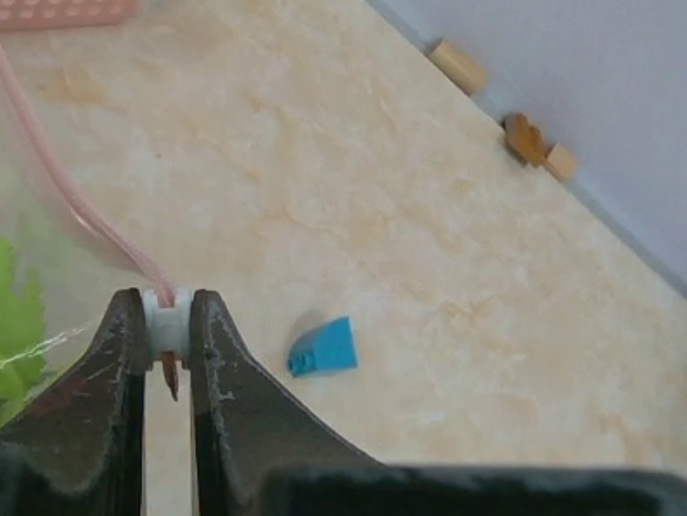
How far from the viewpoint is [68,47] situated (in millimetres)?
462

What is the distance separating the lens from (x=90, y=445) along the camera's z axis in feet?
0.242

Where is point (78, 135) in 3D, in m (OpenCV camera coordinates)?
(-0.166, -0.076, 0.449)

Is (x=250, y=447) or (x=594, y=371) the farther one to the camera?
(x=594, y=371)

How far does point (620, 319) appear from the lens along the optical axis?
2.180 ft

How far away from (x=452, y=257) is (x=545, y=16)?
205 millimetres

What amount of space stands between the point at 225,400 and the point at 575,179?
25.49 inches

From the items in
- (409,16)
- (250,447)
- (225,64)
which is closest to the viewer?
(250,447)

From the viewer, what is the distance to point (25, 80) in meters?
0.440

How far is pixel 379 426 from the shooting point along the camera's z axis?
0.508m

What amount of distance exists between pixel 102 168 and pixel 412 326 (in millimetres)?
241

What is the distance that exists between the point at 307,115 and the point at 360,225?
0.090 metres

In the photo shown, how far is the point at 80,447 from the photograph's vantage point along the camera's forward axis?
7.3 cm

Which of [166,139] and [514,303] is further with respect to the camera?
[514,303]

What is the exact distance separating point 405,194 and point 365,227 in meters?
0.051

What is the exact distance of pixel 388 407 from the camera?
0.515 metres

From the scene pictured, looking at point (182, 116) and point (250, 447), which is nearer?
point (250, 447)

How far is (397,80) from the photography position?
0.613 m

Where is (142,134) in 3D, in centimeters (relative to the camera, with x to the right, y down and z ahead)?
(-13.1, -8.1, 47.5)

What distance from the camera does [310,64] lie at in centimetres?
57.0

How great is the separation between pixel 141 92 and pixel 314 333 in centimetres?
19.5

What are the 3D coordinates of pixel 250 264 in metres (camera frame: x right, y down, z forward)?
(-0.062, 0.004, 0.491)

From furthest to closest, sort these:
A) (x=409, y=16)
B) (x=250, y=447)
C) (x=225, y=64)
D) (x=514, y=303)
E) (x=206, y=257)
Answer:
(x=409, y=16)
(x=514, y=303)
(x=225, y=64)
(x=206, y=257)
(x=250, y=447)
